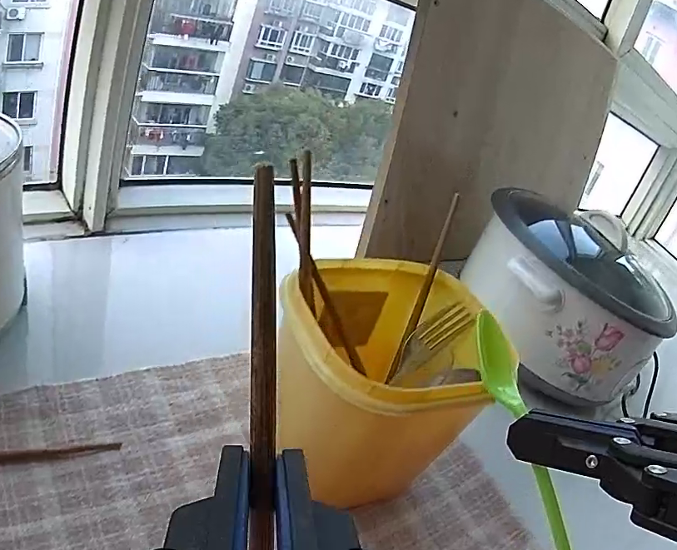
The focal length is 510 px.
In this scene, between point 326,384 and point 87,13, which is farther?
point 87,13

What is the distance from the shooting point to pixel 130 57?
42.5 centimetres

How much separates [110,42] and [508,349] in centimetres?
41.0

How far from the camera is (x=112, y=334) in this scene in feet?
1.29

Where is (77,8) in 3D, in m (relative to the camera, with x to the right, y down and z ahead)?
(-0.234, -0.264, 0.396)

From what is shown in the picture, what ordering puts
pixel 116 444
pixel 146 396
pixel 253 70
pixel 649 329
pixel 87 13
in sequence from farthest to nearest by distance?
pixel 253 70
pixel 649 329
pixel 87 13
pixel 146 396
pixel 116 444

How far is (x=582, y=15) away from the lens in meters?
0.80

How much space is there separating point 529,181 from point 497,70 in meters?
0.22

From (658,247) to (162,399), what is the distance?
1.69m

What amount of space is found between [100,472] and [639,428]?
30.6 cm

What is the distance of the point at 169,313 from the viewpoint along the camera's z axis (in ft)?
1.44

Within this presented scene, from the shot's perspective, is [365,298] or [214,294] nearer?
[365,298]

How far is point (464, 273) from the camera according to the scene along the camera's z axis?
625mm

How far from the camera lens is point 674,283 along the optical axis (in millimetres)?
1324

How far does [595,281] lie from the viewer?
50.2 cm

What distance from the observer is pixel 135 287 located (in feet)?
1.48

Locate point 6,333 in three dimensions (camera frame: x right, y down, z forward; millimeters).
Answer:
(-263, 41, 346)

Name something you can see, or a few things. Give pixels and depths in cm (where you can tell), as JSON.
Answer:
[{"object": "brown chopstick", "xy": [261, 341]}, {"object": "bench", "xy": [123, 308], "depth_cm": 42.2}]
